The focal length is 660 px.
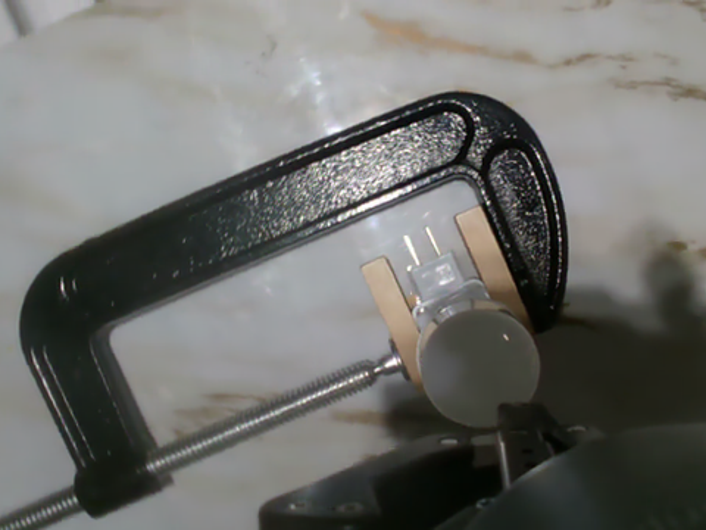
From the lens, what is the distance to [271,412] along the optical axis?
1.189ft

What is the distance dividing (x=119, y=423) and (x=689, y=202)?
33.2 centimetres

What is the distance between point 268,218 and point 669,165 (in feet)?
0.729

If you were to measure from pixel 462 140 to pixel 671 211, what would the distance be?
0.124 m

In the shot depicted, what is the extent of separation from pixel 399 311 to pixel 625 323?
129 mm

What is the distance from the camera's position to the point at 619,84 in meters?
0.355

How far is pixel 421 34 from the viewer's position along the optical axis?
0.360 meters

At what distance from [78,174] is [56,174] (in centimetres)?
1.2

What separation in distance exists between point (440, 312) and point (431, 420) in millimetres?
120

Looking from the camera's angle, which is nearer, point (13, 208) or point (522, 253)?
point (522, 253)

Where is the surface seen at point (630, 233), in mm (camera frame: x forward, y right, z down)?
(359, 154, -18)

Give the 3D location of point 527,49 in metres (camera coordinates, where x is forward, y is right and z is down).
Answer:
(0.357, 0.095, -0.117)

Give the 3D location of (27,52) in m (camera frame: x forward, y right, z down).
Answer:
(0.374, -0.174, -0.114)

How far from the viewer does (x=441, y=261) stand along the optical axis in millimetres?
355

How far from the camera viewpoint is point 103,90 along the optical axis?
0.373 metres

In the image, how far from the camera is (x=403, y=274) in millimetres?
369

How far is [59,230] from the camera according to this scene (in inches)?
14.88

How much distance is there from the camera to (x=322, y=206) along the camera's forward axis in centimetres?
35.9

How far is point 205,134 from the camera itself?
37.0cm

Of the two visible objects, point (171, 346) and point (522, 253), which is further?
point (171, 346)
